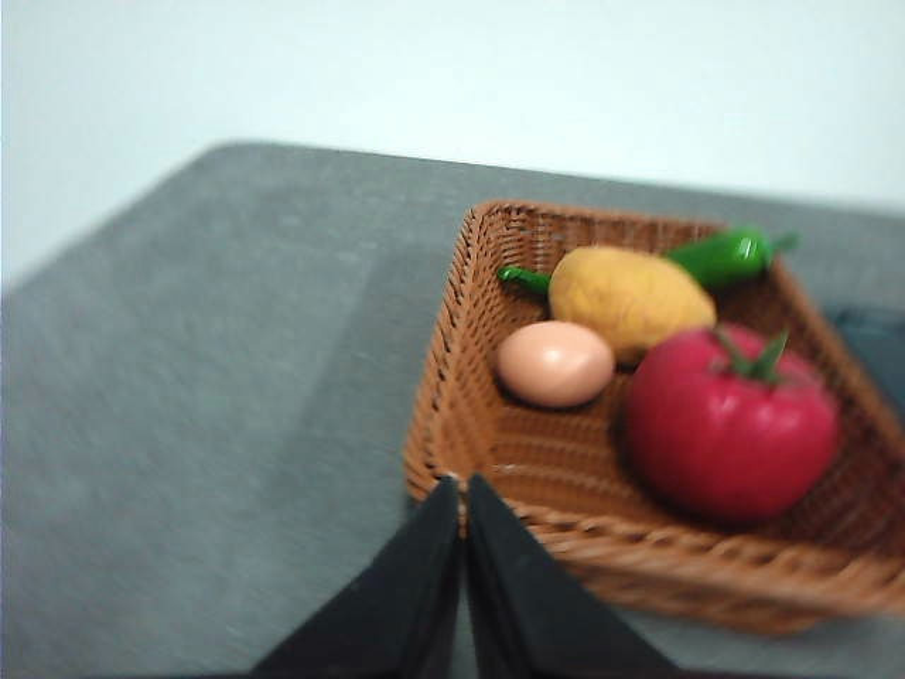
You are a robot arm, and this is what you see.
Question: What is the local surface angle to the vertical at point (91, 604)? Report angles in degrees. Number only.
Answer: 90

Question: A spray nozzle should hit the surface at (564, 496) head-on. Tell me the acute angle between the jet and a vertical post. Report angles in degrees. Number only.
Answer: 2

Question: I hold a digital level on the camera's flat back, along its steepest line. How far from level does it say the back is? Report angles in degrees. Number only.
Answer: 58

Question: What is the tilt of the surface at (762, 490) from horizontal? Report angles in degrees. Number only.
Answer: 86

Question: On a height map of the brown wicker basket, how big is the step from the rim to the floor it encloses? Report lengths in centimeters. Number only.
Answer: 5.3

